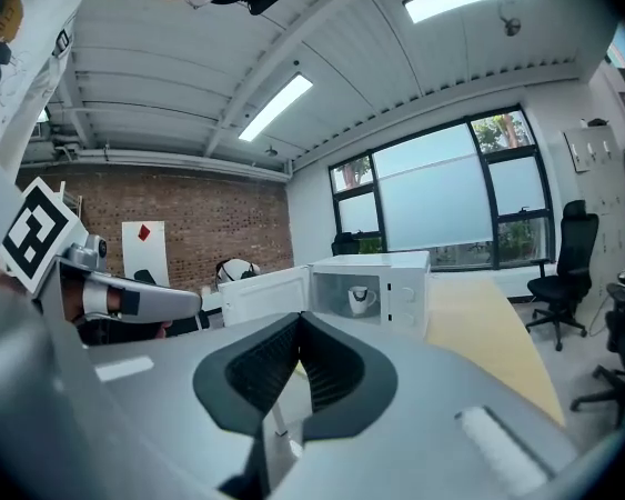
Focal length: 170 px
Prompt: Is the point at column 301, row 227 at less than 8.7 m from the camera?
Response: Yes

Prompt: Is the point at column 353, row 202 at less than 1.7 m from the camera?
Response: No

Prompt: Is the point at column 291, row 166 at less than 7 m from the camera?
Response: Yes

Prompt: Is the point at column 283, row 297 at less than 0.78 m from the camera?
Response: Yes

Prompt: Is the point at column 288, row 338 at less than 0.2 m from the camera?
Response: Yes

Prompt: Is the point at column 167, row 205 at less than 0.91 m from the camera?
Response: No

